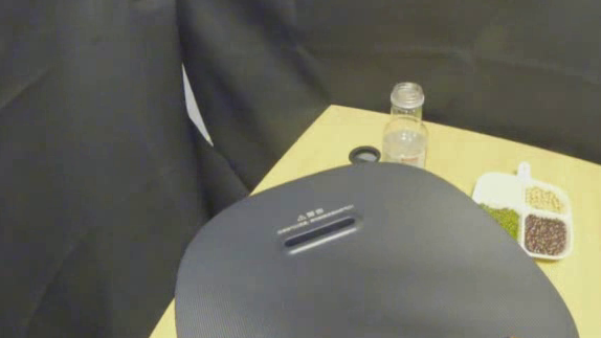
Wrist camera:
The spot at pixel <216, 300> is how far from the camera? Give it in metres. 0.204 metres
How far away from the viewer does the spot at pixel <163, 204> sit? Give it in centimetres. 85.6 centimetres
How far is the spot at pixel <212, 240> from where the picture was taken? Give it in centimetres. 24.5 centimetres
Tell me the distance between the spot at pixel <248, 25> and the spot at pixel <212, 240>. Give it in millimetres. 644 millimetres
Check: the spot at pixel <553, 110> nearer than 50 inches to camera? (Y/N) Y
